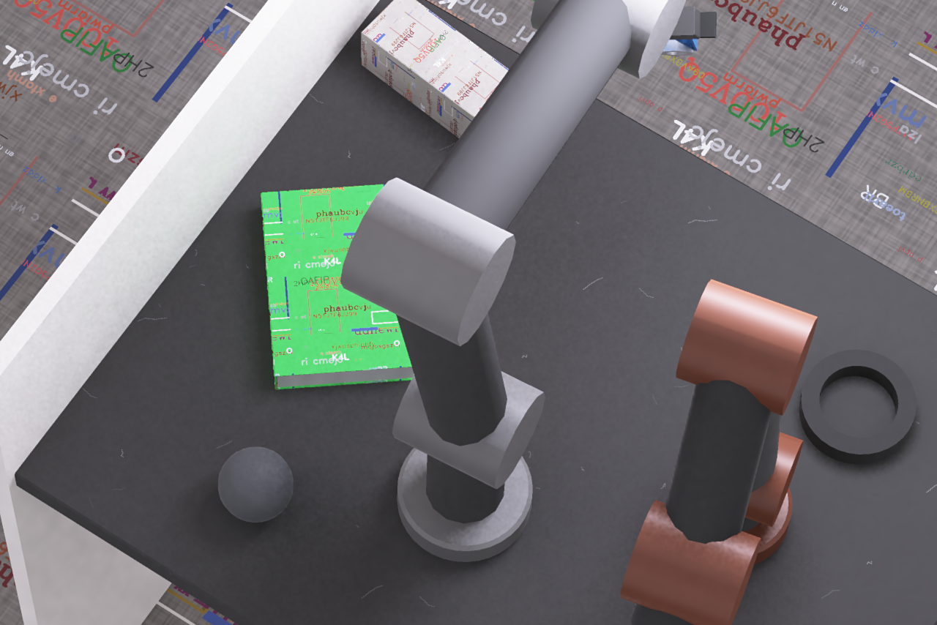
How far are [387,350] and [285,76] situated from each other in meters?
0.292

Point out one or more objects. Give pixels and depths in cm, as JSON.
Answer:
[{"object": "box", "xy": [430, 64], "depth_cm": 393.1}, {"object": "ball", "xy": [255, 484], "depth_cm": 373.0}]

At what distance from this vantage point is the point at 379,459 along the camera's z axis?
381.8 centimetres

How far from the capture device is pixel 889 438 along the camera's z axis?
381.3 centimetres

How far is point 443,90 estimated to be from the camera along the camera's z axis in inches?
154.28

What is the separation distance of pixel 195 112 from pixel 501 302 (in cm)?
37.2

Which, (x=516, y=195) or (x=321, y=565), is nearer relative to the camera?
(x=516, y=195)

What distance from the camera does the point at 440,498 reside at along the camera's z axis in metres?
3.723

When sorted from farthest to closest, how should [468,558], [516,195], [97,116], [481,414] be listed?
[97,116]
[468,558]
[481,414]
[516,195]

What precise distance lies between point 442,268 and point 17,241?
1.667m

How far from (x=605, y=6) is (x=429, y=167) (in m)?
0.584

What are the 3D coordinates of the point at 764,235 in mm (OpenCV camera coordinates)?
(292, -76, 3932)

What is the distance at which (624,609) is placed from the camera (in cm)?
375.7

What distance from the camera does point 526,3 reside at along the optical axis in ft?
15.925

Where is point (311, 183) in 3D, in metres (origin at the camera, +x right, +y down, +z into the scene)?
(-0.155, -0.128, 3.946)

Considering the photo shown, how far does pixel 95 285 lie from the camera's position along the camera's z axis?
372.2cm

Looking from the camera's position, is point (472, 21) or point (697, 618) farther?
point (472, 21)

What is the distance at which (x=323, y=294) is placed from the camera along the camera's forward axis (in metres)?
3.859
